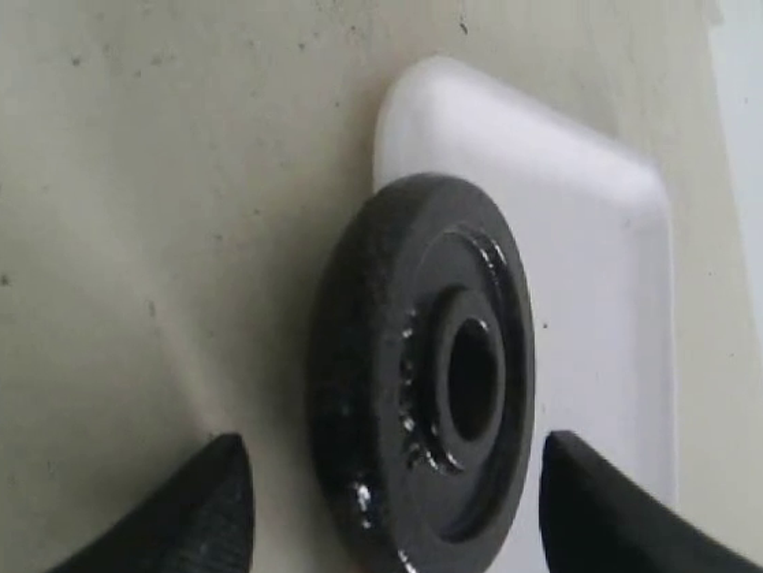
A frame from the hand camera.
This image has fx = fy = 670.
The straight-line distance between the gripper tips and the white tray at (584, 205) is 17 cm.
